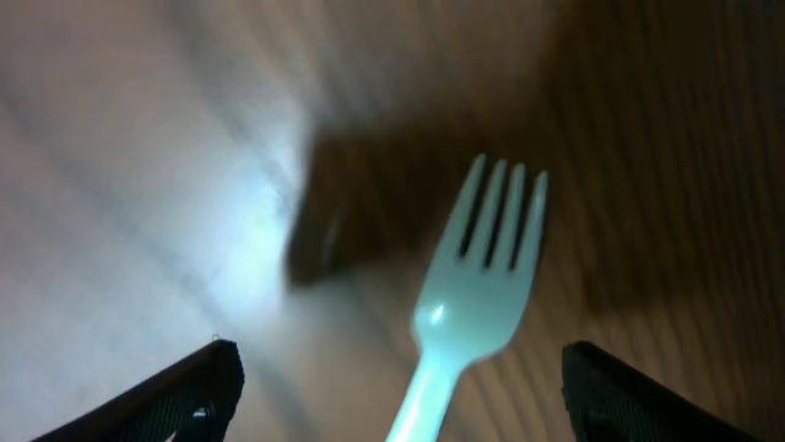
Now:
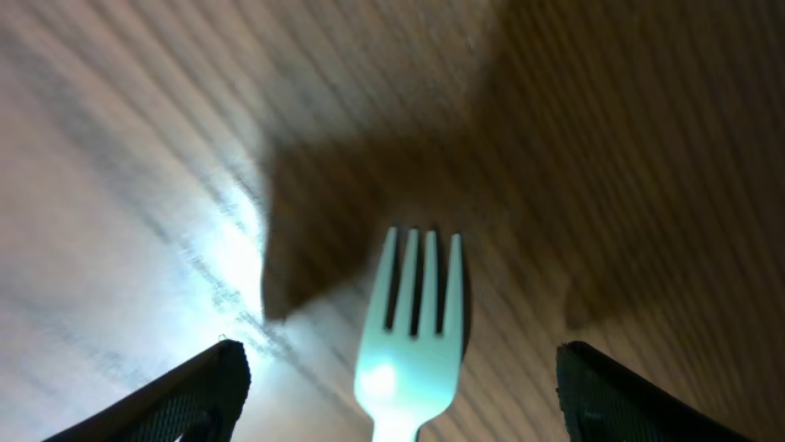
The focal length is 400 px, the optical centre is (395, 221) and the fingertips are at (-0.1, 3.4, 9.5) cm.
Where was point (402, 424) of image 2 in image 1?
[451, 358]
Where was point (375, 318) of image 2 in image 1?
[449, 247]
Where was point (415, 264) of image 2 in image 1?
[498, 195]
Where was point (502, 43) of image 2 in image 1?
out of view
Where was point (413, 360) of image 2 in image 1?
[478, 294]
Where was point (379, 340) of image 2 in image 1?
[449, 270]
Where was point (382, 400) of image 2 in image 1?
[437, 331]
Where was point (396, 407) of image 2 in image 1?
[450, 338]
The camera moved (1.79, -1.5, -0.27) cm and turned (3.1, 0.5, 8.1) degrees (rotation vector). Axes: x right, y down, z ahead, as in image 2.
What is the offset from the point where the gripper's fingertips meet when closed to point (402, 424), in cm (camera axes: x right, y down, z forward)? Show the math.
In image 1: (451, 358)
Lens distortion: small
With the camera's turn undone = (451, 358) rotated by (-3.1, -0.5, -8.1) degrees = (469, 373)
Parallax in x = 469 - 402 = 67 px
Pixels from centre = 469 - 395 = 74 px
Depth = (focal length · move right - pixels from centre · move ahead) / parallax = (400 · 1.79 - 74 · (-0.27)) / 67 = (716 - (-19.98)) / 67 = 735.98 / 67 = 11.0 cm
Right of the camera = (x - centre x) · depth / focal length = (402 - 395) · 11.0 / 400 = 0.2 cm
Down from the camera = (y - centre y) · depth / focal length = (424 - 221) · 11.0 / 400 = 5.6 cm
From the fingertips = (right, down, depth) - fingertips = (0.2, 5.6, 11.0) - (-0.1, 3.4, 9.5) = (0.3, 2.2, 1.5) cm
Between the fingers? no
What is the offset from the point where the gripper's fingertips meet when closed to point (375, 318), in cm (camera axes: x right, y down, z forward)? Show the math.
In image 1: (449, 247)
Lens distortion: small
With the camera's turn undone = (449, 247) rotated by (-3.1, -0.5, -8.1) degrees = (450, 261)
Parallax in x = 450 - 375 = 75 px
Pixels from centre = 450 - 395 = 55 px
Depth = (focal length · move right - pixels from centre · move ahead) / parallax = (400 · 1.79 - 55 · (-0.27)) / 75 = (716 - (-14.85)) / 75 = 730.85 / 75 = 9.7 cm
Right of the camera = (x - centre x) · depth / focal length = (375 - 395) · 9.7 / 400 = -0.5 cm
Down from the camera = (y - centre y) · depth / focal length = (318 - 221) · 9.7 / 400 = 2.4 cm
From the fingertips = (right, down, depth) - fingertips = (-0.5, 2.4, 9.7) - (-0.1, 3.4, 9.5) = (-0.4, -1.0, 0.2) cm
Between the fingers? maybe
